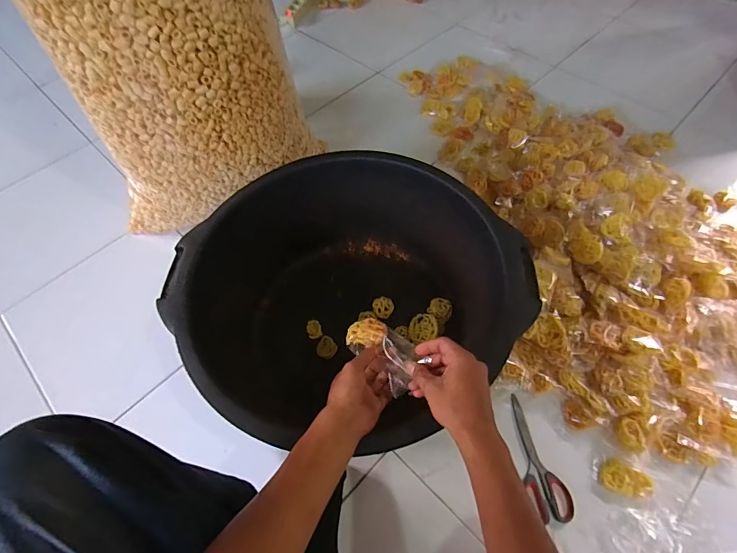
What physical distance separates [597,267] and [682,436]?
0.319 m

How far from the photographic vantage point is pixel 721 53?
1222 mm

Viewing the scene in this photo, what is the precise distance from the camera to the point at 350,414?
47.6cm

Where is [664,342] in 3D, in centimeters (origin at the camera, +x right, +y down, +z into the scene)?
(53.7, 12.0, 73.2)

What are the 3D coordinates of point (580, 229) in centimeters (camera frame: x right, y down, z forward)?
(42.6, -9.5, 81.1)

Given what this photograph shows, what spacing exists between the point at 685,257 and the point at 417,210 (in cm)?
52.9

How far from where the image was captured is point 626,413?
2.261ft

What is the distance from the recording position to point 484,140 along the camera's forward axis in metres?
1.083

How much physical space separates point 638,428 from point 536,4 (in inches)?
63.56

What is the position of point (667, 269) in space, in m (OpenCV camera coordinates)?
(0.593, -0.013, 0.800)

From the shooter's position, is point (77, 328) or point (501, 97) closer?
point (77, 328)

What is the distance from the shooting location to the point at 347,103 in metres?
1.241

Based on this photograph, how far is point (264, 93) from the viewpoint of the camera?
724 millimetres

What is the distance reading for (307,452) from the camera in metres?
0.428

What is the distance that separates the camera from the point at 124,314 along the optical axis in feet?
2.736

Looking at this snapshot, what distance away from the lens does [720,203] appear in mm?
956

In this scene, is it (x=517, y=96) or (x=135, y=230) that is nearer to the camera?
(x=135, y=230)

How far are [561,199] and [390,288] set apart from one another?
41.5 centimetres

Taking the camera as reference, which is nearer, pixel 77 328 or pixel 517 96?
pixel 77 328

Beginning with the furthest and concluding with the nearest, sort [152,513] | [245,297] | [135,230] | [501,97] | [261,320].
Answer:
[501,97] → [135,230] → [261,320] → [245,297] → [152,513]

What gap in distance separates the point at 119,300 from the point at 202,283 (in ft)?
1.175

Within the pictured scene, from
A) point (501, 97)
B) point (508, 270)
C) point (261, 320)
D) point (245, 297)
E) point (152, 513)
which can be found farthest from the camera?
point (501, 97)

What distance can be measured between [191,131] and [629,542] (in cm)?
95.4
